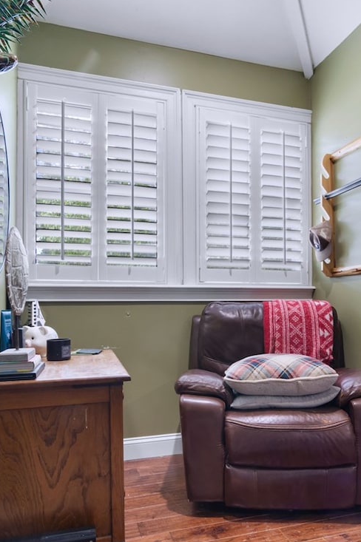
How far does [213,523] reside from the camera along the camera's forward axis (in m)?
1.70

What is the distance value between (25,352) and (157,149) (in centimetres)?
179

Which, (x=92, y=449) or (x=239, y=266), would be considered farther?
(x=239, y=266)

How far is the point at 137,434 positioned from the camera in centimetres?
247

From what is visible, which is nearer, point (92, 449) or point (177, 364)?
point (92, 449)

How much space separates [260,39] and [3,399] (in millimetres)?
2871

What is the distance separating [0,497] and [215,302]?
66.5 inches

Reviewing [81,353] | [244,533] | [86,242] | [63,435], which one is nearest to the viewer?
[63,435]

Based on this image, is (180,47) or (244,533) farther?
(180,47)

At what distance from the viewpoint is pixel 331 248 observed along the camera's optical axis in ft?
8.83

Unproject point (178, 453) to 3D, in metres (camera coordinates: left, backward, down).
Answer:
(0.01, -2.52, 1.26)

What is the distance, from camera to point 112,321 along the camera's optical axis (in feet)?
8.19

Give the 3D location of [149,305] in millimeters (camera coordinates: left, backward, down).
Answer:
(209, -2574, 237)

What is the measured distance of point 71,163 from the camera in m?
2.49

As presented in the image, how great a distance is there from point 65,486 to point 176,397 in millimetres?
1365

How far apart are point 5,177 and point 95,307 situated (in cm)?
94

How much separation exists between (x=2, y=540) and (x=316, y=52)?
344 centimetres

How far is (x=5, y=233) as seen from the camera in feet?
6.24

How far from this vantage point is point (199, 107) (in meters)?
2.77

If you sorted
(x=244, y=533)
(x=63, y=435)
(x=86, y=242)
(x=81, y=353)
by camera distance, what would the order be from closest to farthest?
(x=63, y=435) < (x=244, y=533) < (x=81, y=353) < (x=86, y=242)

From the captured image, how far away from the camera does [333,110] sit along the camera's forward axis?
9.22ft

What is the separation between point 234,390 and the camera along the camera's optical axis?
6.39ft

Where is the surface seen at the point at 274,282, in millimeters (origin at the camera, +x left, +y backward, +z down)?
(-716, -2854, 89)
